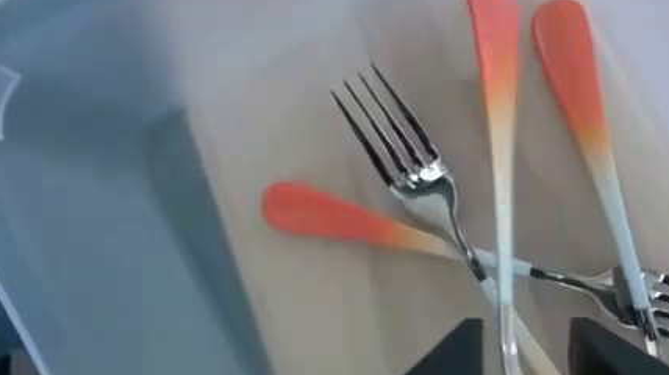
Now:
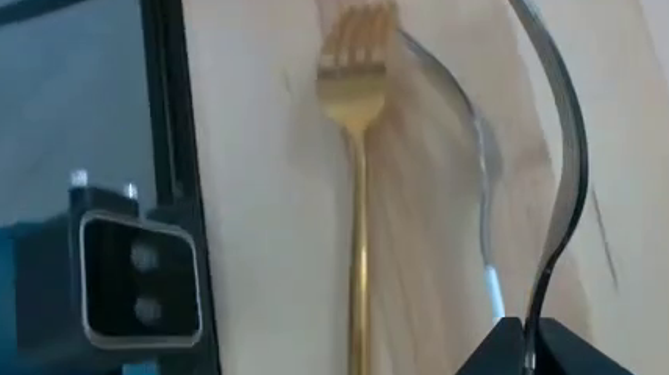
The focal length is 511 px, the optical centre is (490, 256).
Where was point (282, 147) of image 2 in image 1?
out of view
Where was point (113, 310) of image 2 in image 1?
out of view
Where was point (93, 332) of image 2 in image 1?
out of view
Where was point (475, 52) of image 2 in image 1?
out of view
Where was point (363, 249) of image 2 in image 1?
out of view
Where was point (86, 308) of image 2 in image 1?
out of view
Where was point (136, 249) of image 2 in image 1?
out of view
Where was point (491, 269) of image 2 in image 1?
out of view
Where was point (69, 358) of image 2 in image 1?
out of view
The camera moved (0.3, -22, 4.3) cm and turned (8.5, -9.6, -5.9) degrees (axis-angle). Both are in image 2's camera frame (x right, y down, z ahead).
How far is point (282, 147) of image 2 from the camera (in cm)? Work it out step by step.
Same point in image 1: out of view, so can't triangulate
Depth ≈ 20.3 cm
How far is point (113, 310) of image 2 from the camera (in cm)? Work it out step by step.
Same point in image 1: out of view, so can't triangulate
Depth ≈ 15.3 cm
